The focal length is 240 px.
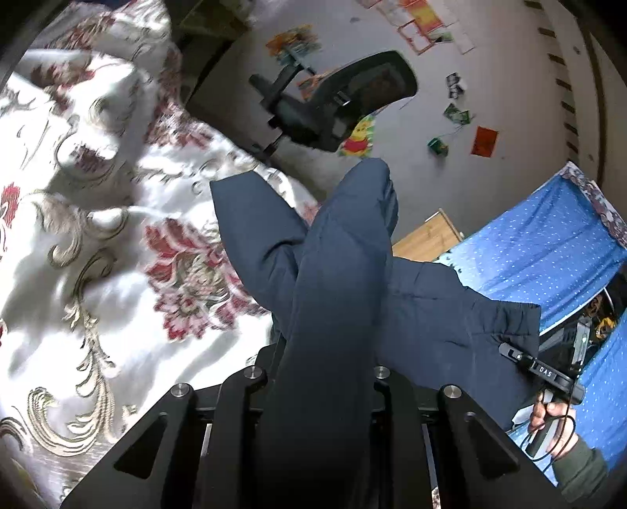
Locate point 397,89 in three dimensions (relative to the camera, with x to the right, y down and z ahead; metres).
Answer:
(0.373, -0.772, 0.817)

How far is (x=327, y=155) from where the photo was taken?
1837 millimetres

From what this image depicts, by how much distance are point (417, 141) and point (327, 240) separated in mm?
2143

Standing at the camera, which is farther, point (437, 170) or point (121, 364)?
point (437, 170)

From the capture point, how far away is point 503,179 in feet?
6.73

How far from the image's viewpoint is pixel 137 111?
0.691 ft

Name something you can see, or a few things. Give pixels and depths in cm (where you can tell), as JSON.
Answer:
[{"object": "white floral cover", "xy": [78, 243]}, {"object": "padded jacket", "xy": [337, 274]}, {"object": "pale wall", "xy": [490, 102], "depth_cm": 138.2}, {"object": "floral bedspread", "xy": [118, 243], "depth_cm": 16.2}]

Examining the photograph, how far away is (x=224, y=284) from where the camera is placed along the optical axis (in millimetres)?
256

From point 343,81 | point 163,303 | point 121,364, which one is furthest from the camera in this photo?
point 343,81

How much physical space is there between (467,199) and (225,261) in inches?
110.93

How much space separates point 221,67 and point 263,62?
0.29 m

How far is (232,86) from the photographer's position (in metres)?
1.29

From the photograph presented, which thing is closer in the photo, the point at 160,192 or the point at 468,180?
the point at 160,192

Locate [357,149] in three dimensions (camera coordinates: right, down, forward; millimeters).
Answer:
(356, -941, 1808)

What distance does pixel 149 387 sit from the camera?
137mm

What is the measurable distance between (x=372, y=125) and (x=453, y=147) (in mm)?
848

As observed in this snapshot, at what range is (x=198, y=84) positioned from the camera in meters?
1.20

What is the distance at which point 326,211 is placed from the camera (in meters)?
0.14
